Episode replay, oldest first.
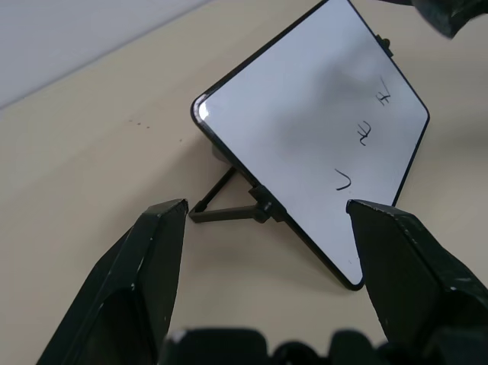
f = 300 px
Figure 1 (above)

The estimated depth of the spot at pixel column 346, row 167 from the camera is 26.8 cm.
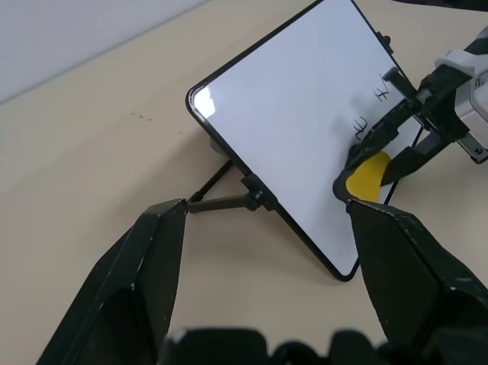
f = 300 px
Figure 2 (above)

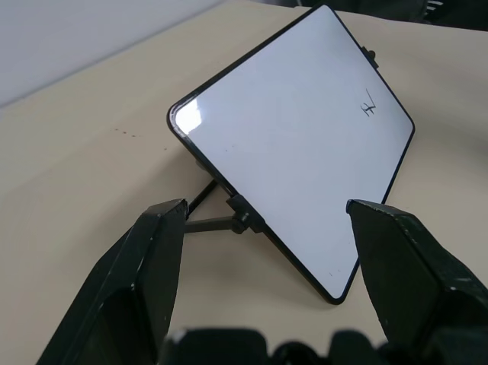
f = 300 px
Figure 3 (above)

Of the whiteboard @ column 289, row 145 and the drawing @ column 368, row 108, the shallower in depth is the whiteboard.
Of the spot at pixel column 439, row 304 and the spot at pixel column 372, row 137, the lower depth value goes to the spot at pixel column 439, row 304.
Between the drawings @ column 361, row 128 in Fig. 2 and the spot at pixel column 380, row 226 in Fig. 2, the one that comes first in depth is the spot at pixel column 380, row 226 in Fig. 2.
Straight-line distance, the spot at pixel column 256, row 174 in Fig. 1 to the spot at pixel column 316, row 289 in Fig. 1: 10.6 cm.
